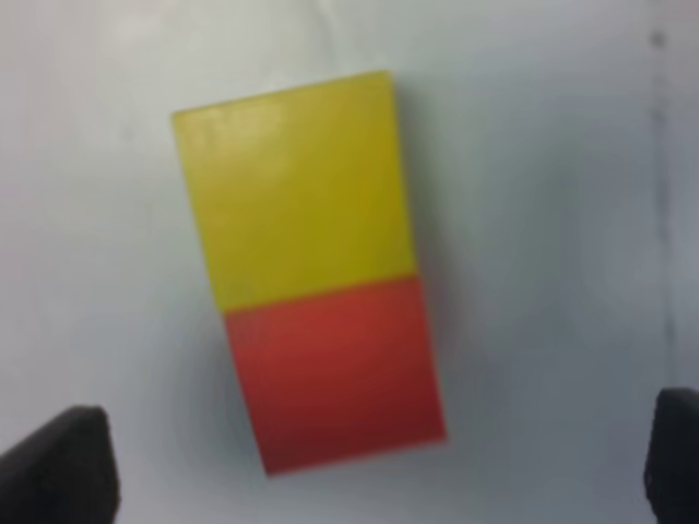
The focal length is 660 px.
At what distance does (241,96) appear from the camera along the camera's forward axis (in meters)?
0.143

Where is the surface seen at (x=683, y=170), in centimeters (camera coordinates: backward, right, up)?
(-14.8, 7.3, 2.0)

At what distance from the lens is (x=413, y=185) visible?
0.478 ft

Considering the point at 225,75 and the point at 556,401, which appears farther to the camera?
the point at 556,401

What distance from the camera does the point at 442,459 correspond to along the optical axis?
0.542 ft

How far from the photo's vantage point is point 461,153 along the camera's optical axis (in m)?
0.144

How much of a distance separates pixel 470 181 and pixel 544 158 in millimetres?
17

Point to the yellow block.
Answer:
(294, 185)

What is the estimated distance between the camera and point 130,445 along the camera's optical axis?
159mm

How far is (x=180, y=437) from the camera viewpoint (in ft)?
0.522

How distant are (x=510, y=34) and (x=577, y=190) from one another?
0.120ft

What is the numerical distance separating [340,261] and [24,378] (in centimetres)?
8.0

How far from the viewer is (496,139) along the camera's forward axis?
143mm

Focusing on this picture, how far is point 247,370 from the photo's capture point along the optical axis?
0.135m

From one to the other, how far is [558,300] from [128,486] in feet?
0.367

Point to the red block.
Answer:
[339,371]

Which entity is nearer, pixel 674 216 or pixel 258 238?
pixel 258 238

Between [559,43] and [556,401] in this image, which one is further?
[556,401]

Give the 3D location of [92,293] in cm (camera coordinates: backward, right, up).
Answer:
(-14.8, -5.7, -0.7)
